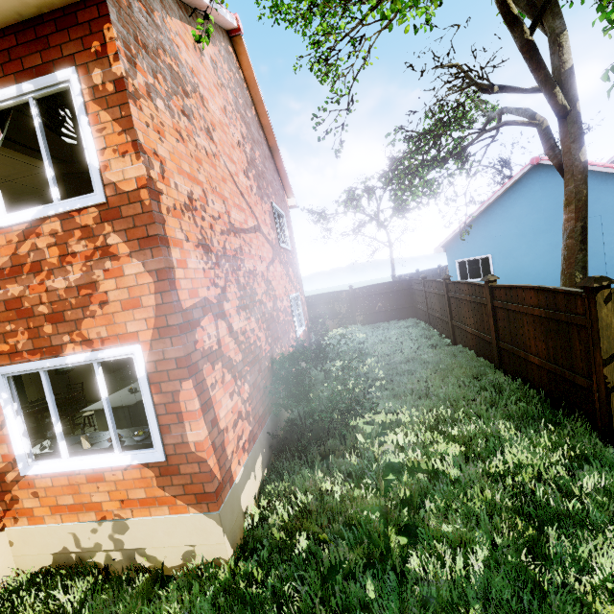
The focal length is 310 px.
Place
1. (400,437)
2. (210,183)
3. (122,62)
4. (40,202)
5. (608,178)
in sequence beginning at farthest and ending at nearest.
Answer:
(608,178) → (40,202) → (400,437) → (210,183) → (122,62)

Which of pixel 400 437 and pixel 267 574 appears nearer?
pixel 267 574

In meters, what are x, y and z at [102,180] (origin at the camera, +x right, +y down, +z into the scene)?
(-2.22, -1.37, 3.33)

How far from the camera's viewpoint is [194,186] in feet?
14.4

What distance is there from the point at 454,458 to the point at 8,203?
1166 cm

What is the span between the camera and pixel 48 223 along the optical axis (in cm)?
348

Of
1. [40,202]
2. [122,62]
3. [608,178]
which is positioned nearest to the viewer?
[122,62]

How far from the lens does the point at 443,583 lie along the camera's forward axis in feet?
9.67

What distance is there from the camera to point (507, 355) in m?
7.39

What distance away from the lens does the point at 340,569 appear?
3449 mm

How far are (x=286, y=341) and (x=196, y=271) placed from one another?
4.73 m

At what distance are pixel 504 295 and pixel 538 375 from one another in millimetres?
1866

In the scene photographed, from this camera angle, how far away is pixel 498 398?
6344mm

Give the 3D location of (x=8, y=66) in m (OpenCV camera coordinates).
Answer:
(-3.25, -2.61, 3.34)

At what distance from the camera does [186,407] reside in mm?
3506

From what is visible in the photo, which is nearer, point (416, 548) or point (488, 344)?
point (416, 548)

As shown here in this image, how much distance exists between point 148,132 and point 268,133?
7927 millimetres

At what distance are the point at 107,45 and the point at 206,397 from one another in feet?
13.0

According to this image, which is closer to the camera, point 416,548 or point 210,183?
point 416,548

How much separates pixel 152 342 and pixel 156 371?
1.14 feet

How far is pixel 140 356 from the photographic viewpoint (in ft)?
11.4

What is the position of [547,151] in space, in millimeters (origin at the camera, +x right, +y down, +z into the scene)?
(6015, -3902, 7684)

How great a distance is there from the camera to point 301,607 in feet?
9.73
